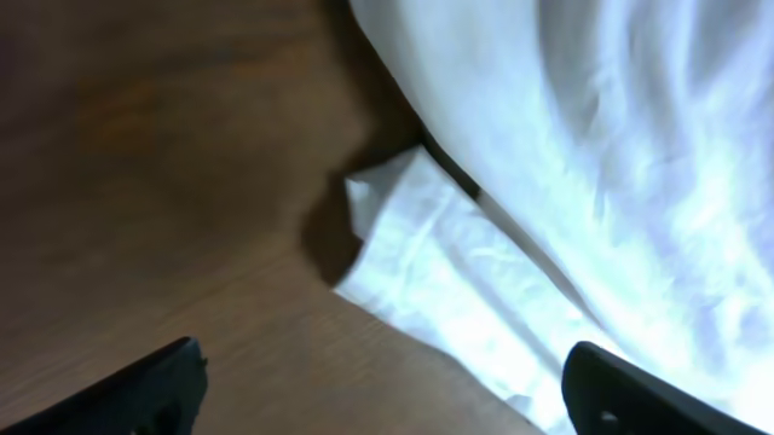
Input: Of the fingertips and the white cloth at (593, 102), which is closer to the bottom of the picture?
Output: The fingertips.
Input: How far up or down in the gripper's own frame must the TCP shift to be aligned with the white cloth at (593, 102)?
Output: Up by 0.048 m.
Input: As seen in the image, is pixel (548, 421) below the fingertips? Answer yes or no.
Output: Yes.
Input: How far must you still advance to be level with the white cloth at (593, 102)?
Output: Approx. 0.091 m.
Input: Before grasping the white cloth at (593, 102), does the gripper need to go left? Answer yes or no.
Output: No.
